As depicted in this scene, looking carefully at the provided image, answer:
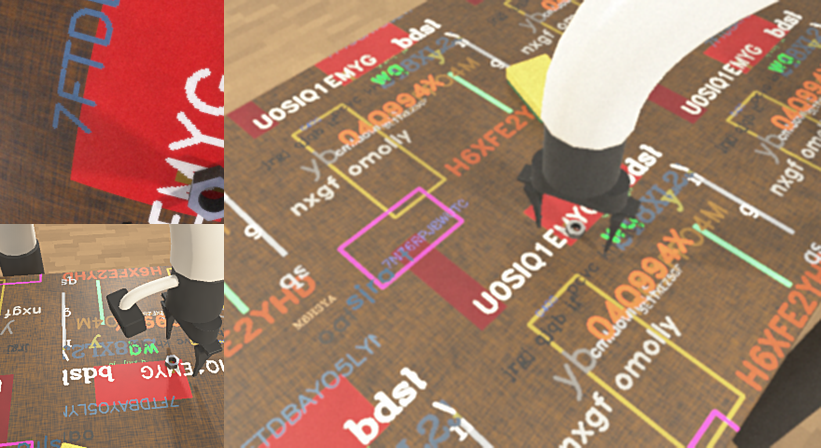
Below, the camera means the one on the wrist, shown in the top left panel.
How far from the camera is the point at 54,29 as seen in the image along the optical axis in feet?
0.453

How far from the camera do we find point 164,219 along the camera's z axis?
6.04 inches

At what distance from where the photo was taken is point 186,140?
138mm

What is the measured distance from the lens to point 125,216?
0.520 feet

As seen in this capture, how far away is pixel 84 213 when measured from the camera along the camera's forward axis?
164 mm

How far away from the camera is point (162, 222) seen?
154mm
